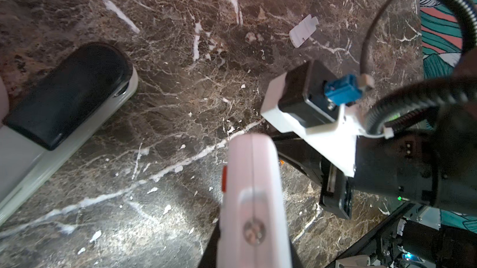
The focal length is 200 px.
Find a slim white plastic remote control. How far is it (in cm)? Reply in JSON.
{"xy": [253, 261], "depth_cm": 5.6}
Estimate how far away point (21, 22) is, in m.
0.14
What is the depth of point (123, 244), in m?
0.17
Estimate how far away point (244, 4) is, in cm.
24.0
